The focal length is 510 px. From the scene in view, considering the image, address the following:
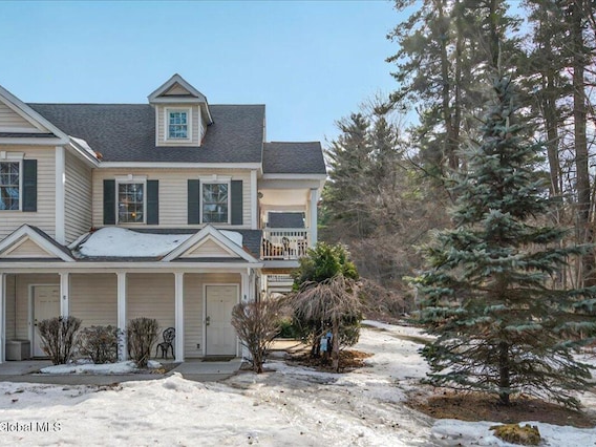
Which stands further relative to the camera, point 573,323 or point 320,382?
point 320,382

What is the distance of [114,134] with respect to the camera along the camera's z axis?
57.7 feet

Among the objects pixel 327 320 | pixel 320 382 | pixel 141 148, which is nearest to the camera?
pixel 320 382

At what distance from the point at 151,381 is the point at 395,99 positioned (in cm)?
1988

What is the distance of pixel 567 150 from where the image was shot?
19.1m

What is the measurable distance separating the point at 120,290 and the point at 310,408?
7.09 m

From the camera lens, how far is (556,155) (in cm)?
1913

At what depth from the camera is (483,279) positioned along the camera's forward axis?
10345mm

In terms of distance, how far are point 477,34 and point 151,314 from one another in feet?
58.2

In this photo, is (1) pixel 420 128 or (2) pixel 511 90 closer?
(2) pixel 511 90

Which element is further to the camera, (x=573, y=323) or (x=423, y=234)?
(x=423, y=234)

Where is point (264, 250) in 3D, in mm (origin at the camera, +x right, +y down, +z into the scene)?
(-1055, 853, 16205)

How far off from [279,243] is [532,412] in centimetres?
897

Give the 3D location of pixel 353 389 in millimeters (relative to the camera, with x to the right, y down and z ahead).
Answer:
(1198, 3621, 11097)

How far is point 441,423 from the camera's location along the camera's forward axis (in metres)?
8.71

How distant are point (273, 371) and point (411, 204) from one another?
2000cm

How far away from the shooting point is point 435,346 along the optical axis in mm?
10236

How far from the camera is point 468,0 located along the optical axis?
22.6 meters

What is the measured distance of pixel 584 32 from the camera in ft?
59.0

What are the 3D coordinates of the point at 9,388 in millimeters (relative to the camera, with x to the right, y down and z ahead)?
(-5948, 3413, 10422)

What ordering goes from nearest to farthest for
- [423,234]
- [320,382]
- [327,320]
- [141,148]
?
[320,382] → [327,320] → [141,148] → [423,234]

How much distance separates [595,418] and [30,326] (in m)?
14.4

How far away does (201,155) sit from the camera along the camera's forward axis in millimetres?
16503
